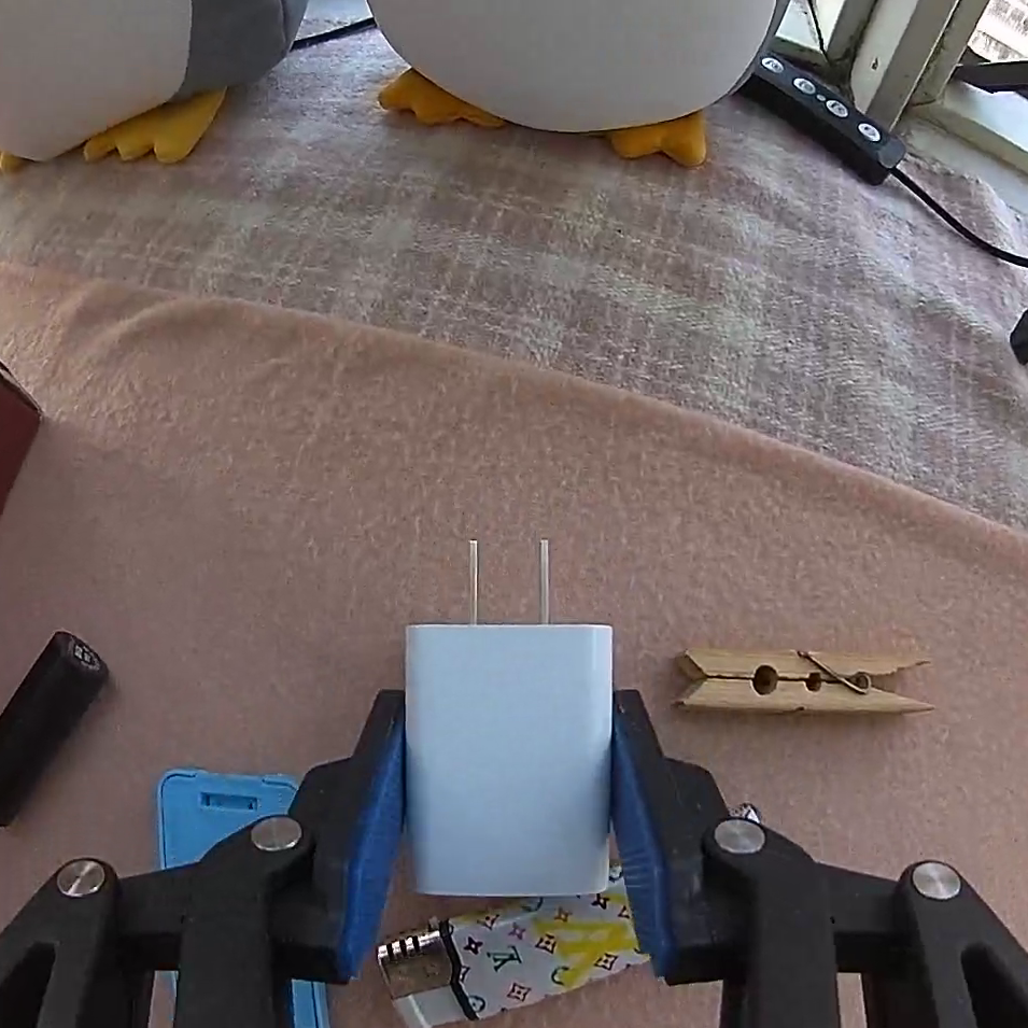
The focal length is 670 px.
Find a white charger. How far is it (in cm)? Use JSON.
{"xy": [505, 702], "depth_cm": 10.7}
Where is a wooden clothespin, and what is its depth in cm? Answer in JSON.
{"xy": [762, 683], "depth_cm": 12.8}
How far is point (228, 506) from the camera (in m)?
0.147
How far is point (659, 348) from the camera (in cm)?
15.9
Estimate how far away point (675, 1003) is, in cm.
11.5
